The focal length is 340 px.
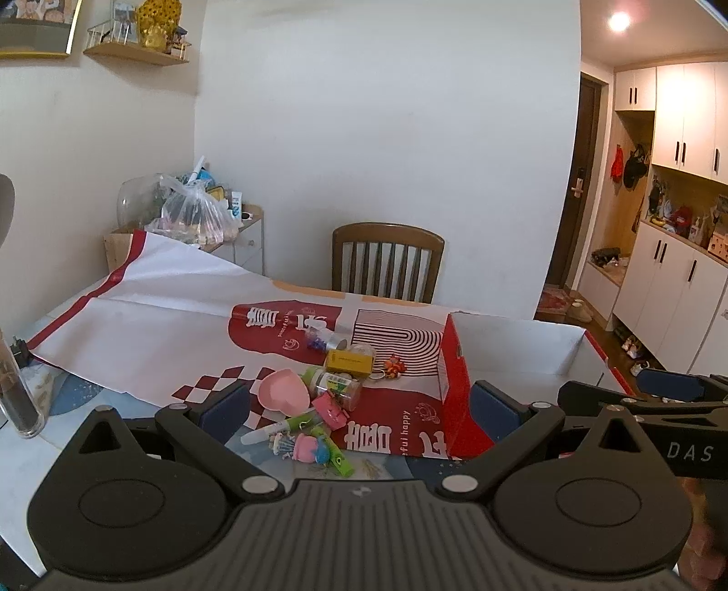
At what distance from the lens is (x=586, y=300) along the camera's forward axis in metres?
2.639

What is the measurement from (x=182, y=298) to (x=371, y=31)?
1177mm

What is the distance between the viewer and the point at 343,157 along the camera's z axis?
126.4cm

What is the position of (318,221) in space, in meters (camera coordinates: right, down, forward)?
(-0.175, -0.339, 1.388)

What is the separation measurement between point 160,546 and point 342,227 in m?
1.310

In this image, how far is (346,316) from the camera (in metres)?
0.715

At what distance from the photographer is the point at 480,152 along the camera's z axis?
1.198m

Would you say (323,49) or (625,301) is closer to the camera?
(323,49)

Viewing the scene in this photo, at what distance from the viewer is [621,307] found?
6.913 feet

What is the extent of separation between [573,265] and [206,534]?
3.471 metres

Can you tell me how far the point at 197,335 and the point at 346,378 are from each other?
322mm

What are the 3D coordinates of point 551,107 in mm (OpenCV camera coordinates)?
(778, -799, 1064)

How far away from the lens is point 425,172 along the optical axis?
4.135 feet

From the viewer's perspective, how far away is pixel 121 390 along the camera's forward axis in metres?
0.438

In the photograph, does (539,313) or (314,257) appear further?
(539,313)

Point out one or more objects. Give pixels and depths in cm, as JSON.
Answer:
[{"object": "red-and-white printed paper sheet", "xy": [182, 327], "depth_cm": 62.0}, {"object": "pink-and-blue small toy", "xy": [309, 447], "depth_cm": 38.3}, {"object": "worktop", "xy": [91, 318], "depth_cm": 59.5}]

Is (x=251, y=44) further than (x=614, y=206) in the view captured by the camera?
No

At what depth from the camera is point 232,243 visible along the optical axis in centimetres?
111.4
